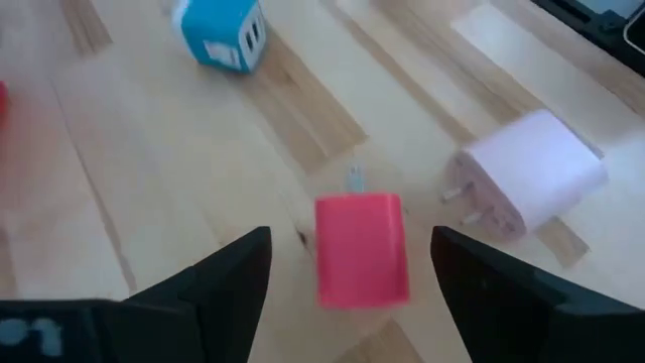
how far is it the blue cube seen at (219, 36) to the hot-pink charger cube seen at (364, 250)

13.4 cm

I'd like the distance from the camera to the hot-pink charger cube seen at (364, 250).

11.0 cm

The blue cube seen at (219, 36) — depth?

16.8 cm

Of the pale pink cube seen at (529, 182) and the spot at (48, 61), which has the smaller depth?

the pale pink cube seen at (529, 182)

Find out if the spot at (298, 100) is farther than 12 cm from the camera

yes

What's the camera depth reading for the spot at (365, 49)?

19.3 cm

